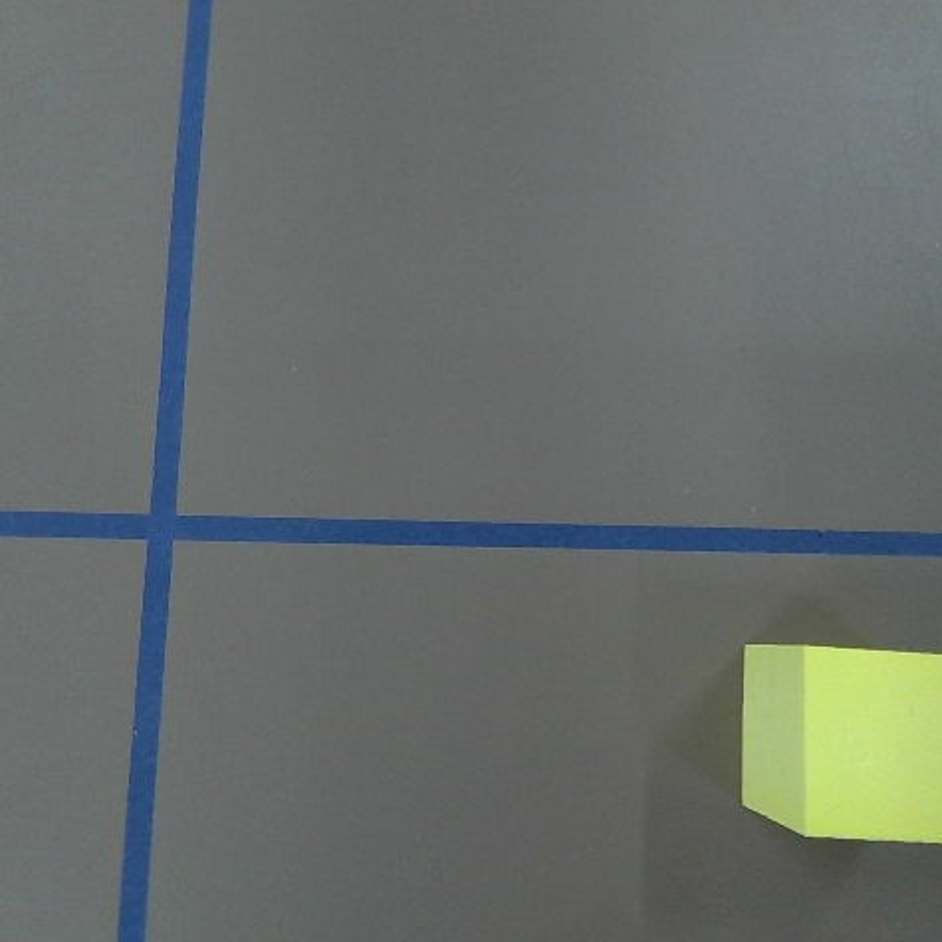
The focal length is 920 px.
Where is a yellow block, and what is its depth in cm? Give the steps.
Location: (861, 738)
Edges: (859, 837), (866, 651)
Apparent span = sqrt((866 - 859)^2 + (837 - 651)^2) = 186 px
Real span: about 6.1 cm
Depth = focal length * real span / apparent span = 920 * 6.1 / 186 = 30.2 cm
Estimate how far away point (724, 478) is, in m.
0.383
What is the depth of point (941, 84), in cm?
41.7
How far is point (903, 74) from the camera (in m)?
0.416
